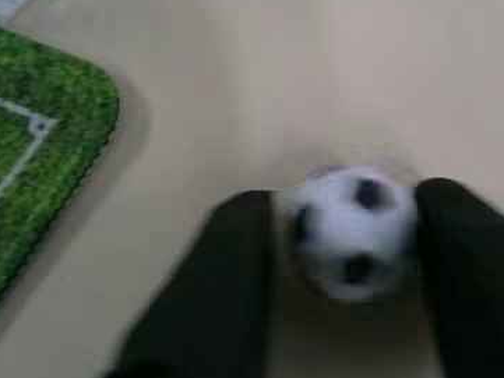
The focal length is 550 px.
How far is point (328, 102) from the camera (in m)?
0.121
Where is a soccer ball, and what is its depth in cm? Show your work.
Position in the image: (352, 230)
Endpoints: (350, 166), (350, 303)
Span in pixels = 303 - 166 = 137 px
Real span ≈ 2.1 cm
Depth = focal length · real span / span in pixels = 550 · 2.1 / 137 = 8.4 cm
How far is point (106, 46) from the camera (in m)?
0.127
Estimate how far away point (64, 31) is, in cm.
13.0
